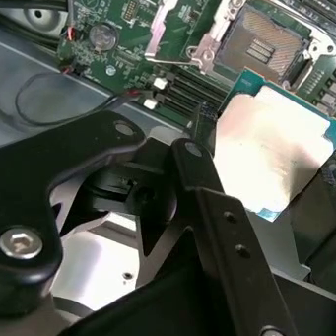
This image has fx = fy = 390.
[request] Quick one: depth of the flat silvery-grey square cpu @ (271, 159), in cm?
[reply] Roughly 14.5 centimetres.
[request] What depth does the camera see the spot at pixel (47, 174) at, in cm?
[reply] Somewhere near 8.3 centimetres.
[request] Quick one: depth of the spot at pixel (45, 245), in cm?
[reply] The spot at pixel (45, 245) sits about 6.8 centimetres away.
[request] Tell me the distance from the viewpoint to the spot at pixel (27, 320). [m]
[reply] Close to 0.066 metres.
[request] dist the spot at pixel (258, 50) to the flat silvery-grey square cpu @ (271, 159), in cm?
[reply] It's about 18.4 centimetres.
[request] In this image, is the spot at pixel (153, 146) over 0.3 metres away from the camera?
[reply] No.
